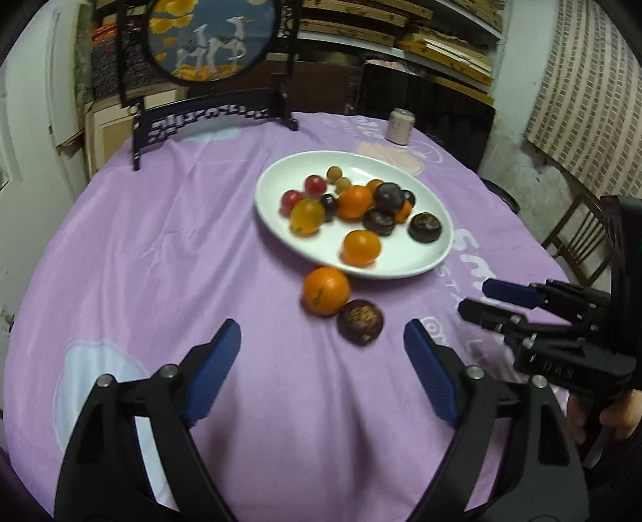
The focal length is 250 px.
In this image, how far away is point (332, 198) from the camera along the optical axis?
286 mm

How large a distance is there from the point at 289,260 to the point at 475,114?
5.276ft

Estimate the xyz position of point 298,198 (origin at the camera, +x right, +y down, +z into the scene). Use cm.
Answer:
(-2.6, -7.3, 28.0)

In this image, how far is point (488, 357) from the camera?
0.205 metres

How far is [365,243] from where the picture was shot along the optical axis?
9.46 inches

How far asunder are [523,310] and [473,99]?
1475 millimetres

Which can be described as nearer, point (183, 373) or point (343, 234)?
point (183, 373)

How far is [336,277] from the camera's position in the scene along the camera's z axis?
206 millimetres

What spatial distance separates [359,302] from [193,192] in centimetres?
27.1

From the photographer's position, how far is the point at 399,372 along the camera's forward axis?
19.0 cm

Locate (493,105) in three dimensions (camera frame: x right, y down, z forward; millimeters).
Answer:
(1196, -1066, 1151)

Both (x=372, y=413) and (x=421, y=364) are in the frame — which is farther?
(x=372, y=413)

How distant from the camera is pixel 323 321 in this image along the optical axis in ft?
0.707

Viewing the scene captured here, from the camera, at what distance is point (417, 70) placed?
1.084m

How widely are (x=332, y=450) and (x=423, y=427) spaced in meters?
0.076

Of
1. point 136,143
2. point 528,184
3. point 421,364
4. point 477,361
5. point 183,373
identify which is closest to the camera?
point 183,373

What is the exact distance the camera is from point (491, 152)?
1.324m
